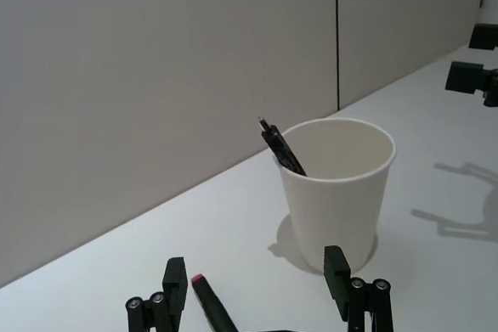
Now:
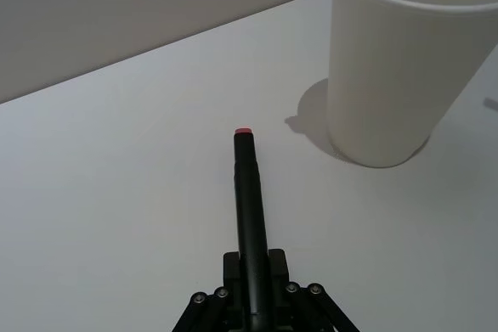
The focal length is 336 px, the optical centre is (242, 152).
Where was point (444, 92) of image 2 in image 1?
[361, 220]
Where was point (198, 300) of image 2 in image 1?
out of view
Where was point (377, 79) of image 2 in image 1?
[316, 218]
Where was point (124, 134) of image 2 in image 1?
[148, 275]
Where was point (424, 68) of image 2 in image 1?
[341, 209]
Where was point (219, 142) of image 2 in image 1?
[221, 272]
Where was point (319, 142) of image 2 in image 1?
[295, 261]
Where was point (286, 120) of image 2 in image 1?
[269, 248]
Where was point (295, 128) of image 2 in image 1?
[276, 253]
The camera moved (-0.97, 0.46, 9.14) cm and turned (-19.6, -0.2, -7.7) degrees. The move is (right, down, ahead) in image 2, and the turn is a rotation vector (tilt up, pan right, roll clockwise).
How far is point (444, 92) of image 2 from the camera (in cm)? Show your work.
Same point in image 1: (361, 220)
Lens distortion: small
Corrected for the turn = (361, 220) rotated by (19.6, 0.2, 7.7) degrees = (358, 119)
Shift in x = 358 - 444 = -86 px
Pixels from centre = 358 - 242 = 116 px
Depth = (focal length × move right - pixels from centre × move ahead) / shift = (336 × (-0.97) - 116 × 9.14) / (-86) = (-325.92 - 1060.24) / (-86) = -1386.16 / (-86) = 16.1 cm
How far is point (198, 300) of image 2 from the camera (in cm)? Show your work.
Same point in image 1: out of view, so can't triangulate
Depth ≈ 14.8 cm
